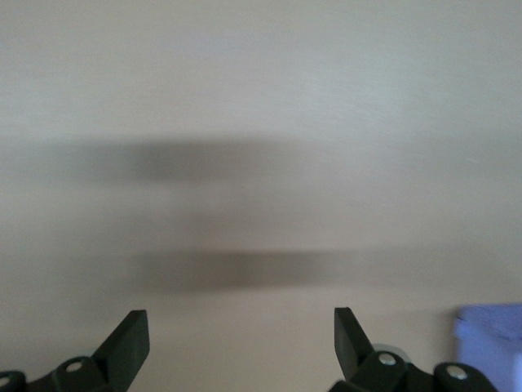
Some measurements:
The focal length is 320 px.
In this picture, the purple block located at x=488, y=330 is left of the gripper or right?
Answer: right
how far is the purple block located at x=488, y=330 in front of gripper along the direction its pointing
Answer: 4.8 cm
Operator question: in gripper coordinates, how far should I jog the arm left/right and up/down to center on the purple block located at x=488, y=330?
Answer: right: 16.8 cm and down: 3.9 cm
